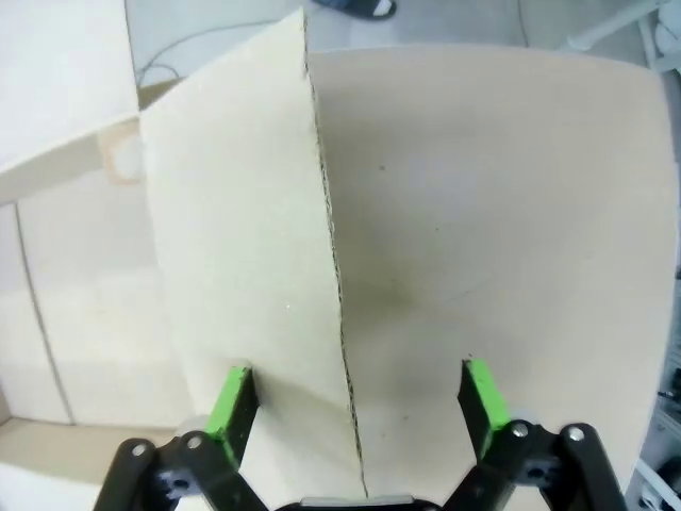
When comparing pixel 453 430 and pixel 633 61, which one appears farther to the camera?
pixel 633 61

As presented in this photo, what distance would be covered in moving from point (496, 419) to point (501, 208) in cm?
21.8

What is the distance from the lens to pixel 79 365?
31.0cm

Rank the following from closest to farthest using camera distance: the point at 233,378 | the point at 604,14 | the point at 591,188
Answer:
the point at 233,378
the point at 591,188
the point at 604,14

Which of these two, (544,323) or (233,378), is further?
(544,323)

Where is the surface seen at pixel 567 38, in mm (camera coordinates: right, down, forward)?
(736, -731, 937)

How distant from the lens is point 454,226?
284mm

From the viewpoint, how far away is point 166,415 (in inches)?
12.34

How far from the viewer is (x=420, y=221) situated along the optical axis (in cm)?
28.4

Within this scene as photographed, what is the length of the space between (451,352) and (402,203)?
0.418 feet

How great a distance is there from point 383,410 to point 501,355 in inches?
4.38

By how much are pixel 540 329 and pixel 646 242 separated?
14.1cm

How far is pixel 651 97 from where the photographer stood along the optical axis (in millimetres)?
257

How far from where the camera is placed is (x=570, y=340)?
0.972ft

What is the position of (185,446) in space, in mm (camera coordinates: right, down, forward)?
(-44, 51, 94)

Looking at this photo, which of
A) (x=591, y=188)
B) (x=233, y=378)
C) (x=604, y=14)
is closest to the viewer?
(x=233, y=378)

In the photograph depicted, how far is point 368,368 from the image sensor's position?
0.999 feet

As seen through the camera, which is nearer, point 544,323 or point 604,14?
point 544,323

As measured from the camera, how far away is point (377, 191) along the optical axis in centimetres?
28.1

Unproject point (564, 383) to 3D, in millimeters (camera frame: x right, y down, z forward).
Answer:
(208, 111, 303)

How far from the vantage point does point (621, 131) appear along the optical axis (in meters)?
0.265

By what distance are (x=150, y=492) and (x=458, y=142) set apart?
0.931 feet

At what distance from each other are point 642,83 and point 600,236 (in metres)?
0.164
